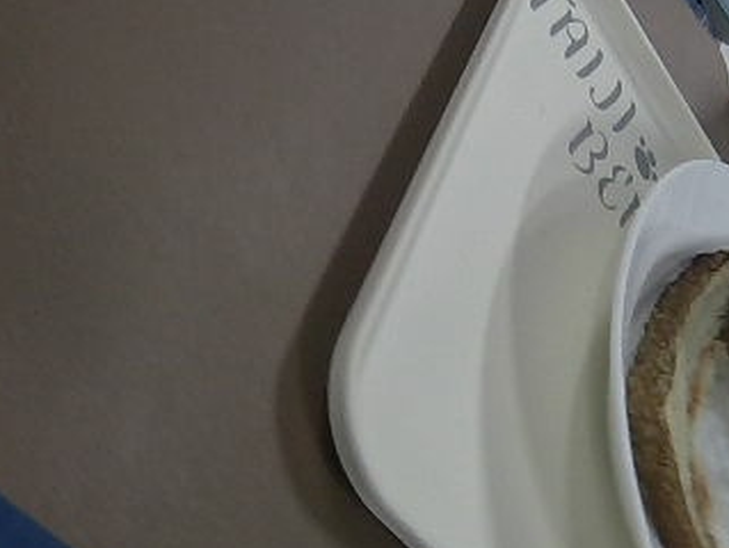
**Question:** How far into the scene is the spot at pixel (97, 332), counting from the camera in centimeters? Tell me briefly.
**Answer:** Roughly 23.4 centimeters.

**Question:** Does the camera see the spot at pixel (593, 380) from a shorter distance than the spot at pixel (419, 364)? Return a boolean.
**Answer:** False

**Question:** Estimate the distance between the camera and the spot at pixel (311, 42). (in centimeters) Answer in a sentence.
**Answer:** I'd say 31.1 centimeters.

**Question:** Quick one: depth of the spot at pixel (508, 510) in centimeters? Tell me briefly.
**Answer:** 29.9 centimeters from the camera.

